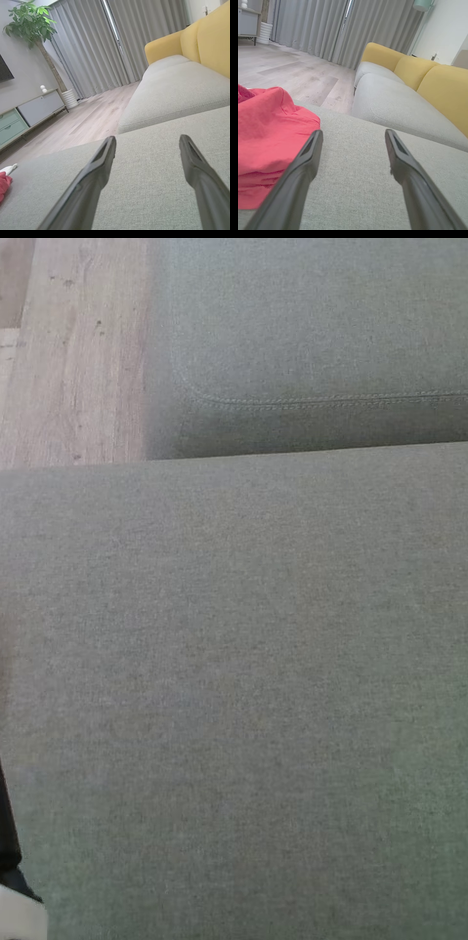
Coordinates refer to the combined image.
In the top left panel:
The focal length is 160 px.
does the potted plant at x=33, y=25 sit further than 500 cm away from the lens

No.

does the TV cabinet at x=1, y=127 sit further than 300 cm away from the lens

No.

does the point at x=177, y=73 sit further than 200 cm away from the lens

No.

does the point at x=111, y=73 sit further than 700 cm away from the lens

No.

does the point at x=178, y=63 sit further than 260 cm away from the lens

No.

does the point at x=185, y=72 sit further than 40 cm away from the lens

Yes.

